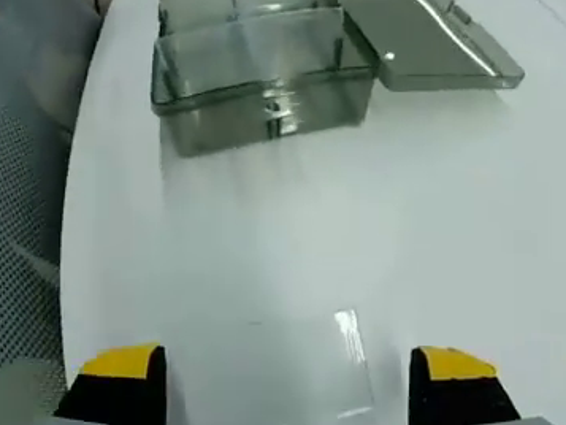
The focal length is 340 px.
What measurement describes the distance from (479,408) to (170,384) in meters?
0.123

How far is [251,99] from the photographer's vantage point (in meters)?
0.150

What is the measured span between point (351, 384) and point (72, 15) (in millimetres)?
382

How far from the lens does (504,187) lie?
0.167 meters

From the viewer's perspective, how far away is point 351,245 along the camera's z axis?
0.157 meters

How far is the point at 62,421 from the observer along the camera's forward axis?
5.7 cm

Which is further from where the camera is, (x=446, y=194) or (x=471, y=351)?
(x=446, y=194)

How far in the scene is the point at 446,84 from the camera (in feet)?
0.540

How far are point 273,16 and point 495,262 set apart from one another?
7.03 inches

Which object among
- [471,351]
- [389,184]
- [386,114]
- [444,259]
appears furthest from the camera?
[386,114]

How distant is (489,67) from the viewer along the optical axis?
0.604 ft

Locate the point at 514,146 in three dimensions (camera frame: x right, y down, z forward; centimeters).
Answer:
(15.3, -4.2, 18.1)

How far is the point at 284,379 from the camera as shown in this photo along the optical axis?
0.131 meters

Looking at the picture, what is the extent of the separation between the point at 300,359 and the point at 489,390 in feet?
0.273

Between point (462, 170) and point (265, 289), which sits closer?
point (265, 289)

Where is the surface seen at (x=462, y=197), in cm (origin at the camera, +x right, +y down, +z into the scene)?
(9.8, -0.8, 16.6)

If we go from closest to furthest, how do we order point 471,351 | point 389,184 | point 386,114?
point 471,351 → point 389,184 → point 386,114

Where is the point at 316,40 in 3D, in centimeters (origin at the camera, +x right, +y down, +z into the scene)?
(2.0, -10.5, 18.5)

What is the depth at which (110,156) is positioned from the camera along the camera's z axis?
188 mm

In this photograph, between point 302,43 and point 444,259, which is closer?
point 444,259

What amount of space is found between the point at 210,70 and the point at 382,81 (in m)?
0.103

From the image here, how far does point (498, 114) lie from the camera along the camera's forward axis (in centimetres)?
19.3

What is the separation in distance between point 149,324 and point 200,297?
28 mm
